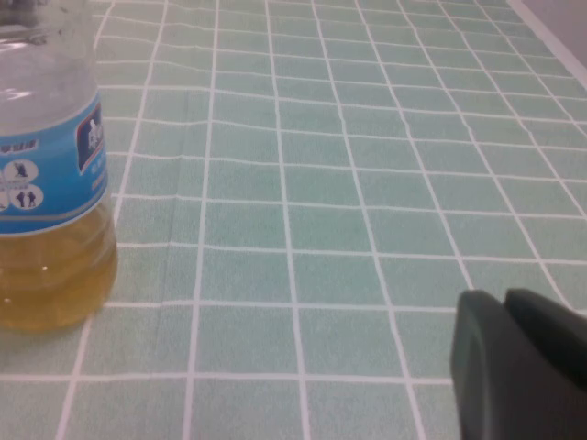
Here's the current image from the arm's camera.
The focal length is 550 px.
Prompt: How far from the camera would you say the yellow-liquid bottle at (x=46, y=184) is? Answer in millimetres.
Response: 221 millimetres

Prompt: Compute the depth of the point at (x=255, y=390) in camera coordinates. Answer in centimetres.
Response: 26.8 centimetres

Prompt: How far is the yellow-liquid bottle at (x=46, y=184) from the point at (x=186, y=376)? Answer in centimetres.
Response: 11.0 centimetres

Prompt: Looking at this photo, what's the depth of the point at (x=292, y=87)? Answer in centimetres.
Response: 51.0 centimetres

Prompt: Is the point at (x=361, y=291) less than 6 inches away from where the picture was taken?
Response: No

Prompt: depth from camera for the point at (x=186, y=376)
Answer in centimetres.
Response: 26.8 centimetres

